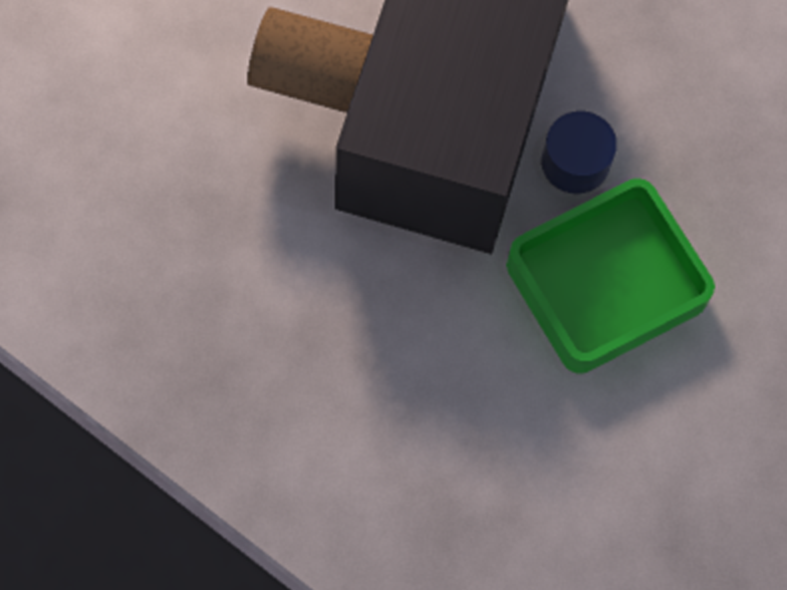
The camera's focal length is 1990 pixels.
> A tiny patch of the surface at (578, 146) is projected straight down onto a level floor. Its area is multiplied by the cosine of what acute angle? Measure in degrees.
0
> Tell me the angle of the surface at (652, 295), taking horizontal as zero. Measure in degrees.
0
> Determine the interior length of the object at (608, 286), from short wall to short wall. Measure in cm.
6
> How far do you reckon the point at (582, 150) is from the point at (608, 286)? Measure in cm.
6
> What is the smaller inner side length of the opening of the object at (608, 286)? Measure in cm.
6
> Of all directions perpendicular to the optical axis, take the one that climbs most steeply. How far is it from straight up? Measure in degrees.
71
